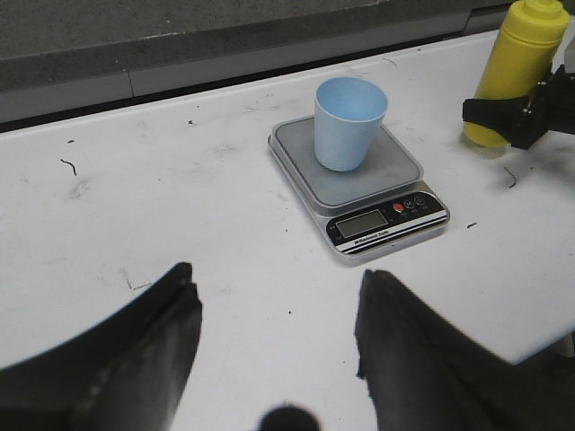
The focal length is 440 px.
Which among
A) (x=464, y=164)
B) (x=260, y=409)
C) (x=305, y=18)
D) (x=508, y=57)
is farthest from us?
(x=305, y=18)

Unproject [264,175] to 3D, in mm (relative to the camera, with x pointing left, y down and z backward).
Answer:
(29, -24, -536)

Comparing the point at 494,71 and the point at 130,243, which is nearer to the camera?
the point at 130,243

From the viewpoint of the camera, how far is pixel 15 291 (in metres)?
0.411

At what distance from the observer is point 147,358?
3.18 inches

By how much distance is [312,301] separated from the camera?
1.401 feet

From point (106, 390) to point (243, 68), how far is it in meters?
0.623

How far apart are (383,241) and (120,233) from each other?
0.899 ft

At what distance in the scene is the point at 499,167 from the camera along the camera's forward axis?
577 mm

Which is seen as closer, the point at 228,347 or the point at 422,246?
the point at 228,347

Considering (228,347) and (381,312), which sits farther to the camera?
(228,347)

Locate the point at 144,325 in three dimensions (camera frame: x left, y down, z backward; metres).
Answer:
(0.027, 0.024, -0.082)

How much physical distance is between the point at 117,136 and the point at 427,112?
43.0cm

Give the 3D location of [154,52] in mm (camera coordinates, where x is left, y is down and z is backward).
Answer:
(169, -181, -562)

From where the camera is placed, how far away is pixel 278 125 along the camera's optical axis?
54.3 centimetres

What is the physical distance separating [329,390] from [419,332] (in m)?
0.320

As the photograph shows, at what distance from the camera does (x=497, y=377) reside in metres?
0.070

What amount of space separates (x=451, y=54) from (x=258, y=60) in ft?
1.140

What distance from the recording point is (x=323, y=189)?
47.7 cm

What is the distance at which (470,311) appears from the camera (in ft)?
1.420

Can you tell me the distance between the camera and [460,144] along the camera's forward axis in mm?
604

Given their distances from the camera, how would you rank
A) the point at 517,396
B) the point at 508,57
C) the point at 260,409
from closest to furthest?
1. the point at 517,396
2. the point at 260,409
3. the point at 508,57
